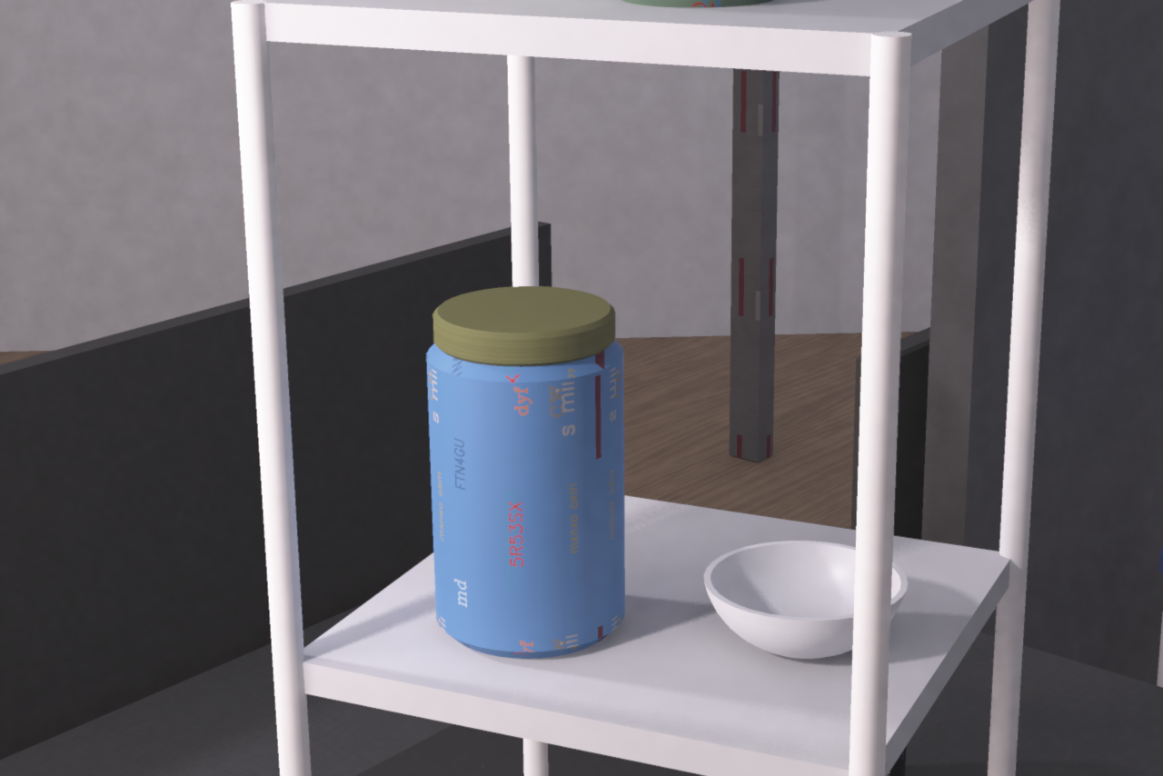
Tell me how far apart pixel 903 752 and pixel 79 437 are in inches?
24.98

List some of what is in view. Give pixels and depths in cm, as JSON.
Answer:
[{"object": "bowl", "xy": [791, 592], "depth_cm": 95.6}]

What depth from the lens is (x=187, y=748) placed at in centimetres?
148.8

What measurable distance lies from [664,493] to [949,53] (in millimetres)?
1672

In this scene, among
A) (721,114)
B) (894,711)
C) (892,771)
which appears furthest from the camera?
(721,114)

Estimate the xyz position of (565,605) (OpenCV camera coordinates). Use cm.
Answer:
(-0.7, 9.5, 90.4)

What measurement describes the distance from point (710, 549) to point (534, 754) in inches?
8.20

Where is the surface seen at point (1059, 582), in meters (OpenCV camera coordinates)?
(0.563, 0.229, 2.439)

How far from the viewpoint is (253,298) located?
0.86m

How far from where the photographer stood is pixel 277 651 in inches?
35.79

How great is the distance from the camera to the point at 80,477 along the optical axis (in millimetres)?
1530

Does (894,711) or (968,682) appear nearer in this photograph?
(894,711)

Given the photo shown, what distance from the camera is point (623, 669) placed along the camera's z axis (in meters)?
0.90

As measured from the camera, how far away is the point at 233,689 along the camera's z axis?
157.8cm

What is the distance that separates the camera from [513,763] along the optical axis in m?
1.46

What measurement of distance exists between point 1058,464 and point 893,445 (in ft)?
5.48

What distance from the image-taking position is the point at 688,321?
4602 mm

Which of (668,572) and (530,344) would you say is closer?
(530,344)
